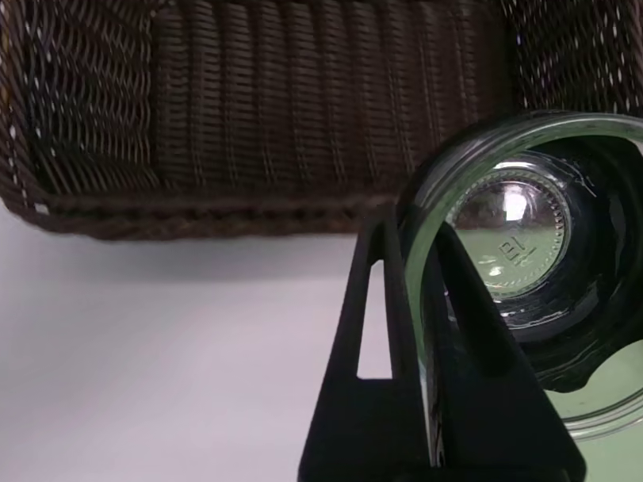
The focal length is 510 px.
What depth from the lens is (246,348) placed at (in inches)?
12.22

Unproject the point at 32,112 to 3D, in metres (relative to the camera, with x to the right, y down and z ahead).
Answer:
(-0.128, -0.057, 0.238)

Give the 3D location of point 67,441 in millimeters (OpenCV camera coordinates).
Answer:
(-145, 115, 304)

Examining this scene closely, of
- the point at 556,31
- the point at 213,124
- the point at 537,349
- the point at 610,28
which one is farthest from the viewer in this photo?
the point at 213,124

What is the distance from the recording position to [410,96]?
1.056 ft

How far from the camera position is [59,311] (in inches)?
12.56

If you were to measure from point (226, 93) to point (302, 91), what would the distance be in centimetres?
4.7

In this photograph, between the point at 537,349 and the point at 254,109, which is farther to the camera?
the point at 254,109

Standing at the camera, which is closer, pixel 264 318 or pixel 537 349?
pixel 537 349

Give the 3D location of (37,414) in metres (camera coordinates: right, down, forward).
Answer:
(-0.163, 0.100, 0.308)

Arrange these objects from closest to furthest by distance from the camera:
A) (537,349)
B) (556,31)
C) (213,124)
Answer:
(537,349)
(556,31)
(213,124)

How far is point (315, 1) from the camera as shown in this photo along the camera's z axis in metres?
0.333

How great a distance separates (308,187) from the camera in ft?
1.023

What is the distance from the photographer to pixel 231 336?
1.024 ft

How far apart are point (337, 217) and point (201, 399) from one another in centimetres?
15.4

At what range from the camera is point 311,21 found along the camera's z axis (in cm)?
33.2

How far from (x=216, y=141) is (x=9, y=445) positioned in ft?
0.694

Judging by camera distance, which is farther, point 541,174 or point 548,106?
point 548,106

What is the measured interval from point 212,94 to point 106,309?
0.146m

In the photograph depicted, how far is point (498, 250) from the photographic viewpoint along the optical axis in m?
0.125

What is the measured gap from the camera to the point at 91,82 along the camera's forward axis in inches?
10.88

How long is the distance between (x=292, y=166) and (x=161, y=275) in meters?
0.104

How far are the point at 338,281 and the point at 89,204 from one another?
0.486ft
